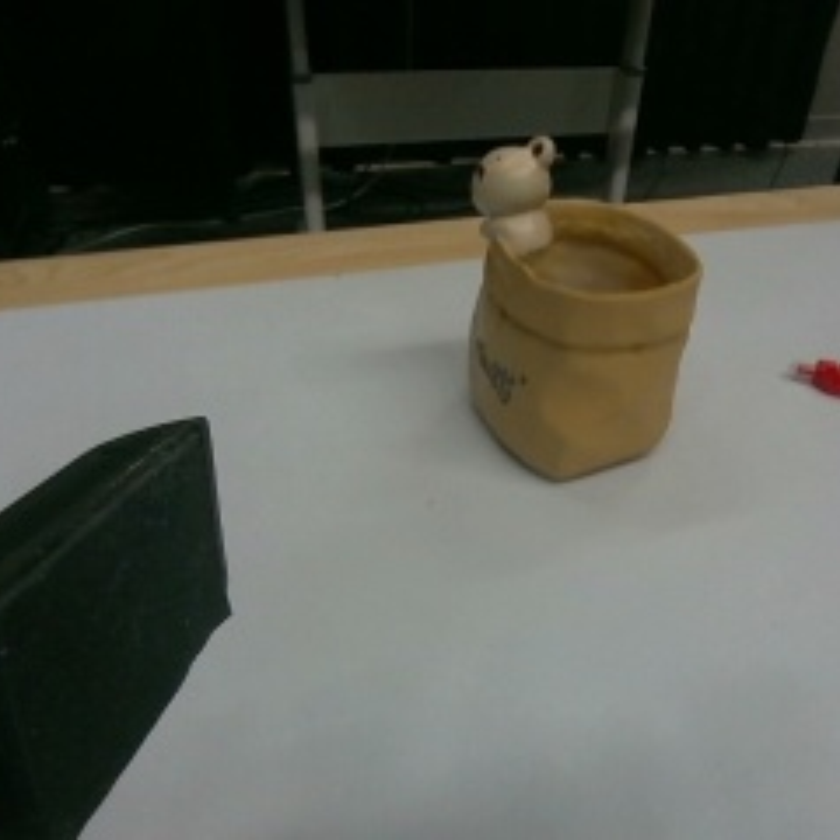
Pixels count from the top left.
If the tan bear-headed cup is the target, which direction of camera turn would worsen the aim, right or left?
left
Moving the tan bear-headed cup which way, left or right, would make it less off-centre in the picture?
left
